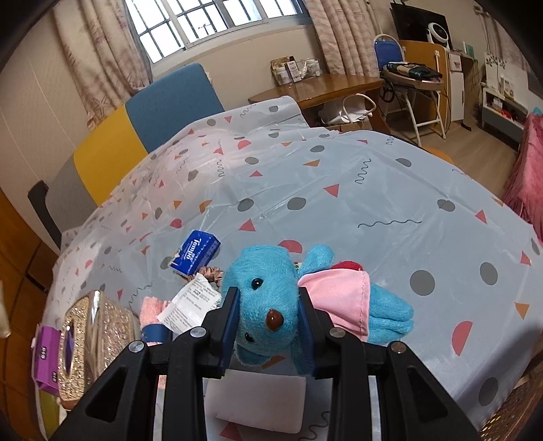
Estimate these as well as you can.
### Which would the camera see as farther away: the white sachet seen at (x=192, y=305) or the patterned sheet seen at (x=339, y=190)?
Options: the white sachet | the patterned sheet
the patterned sheet

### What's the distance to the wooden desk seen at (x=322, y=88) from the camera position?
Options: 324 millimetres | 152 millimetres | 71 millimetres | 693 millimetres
693 millimetres

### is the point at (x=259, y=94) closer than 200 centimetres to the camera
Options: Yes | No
Yes

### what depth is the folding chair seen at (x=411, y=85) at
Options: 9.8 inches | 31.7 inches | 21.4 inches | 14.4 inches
31.7 inches

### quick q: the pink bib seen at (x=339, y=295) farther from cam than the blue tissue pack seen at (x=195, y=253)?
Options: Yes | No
No

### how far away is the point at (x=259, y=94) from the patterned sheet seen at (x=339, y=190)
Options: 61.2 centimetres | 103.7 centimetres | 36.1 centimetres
103.7 centimetres

